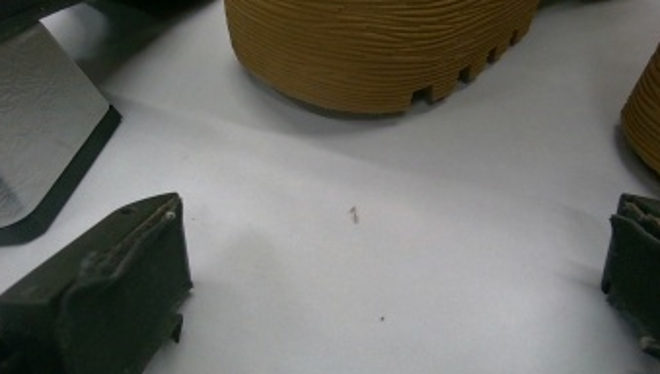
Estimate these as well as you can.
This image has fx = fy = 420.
> Looking at this photo, what's the depth of pixel 234,6?
roughly 127 millimetres
> Which is the closer of the two, pixel 170,123 or pixel 653,339?
pixel 653,339
> Range to pixel 238,339?
roughly 89 millimetres
> Determine the additional camera distance of pixel 629,150 over pixel 291,359.
roughly 34 millimetres
> I'd like to know the distance between pixel 291,359 and pixel 629,150.
roughly 112 millimetres
> What's the distance from my viewpoint to pixel 133,365?
roughly 67 millimetres
> Say how far pixel 133,365 is from pixel 234,6.
roughly 100 millimetres
